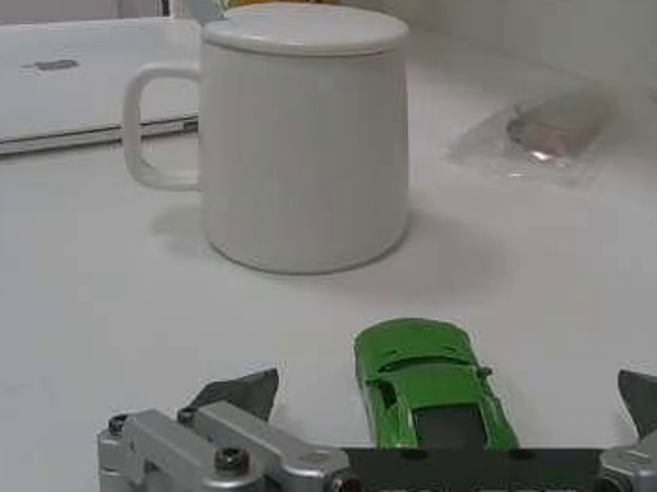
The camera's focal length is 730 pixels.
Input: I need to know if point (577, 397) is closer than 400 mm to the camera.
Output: yes
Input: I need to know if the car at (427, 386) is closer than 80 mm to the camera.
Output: no
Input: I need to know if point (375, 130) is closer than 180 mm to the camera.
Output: no
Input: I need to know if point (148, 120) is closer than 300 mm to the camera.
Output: no
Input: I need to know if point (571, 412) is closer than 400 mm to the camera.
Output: yes
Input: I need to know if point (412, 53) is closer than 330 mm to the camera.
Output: no
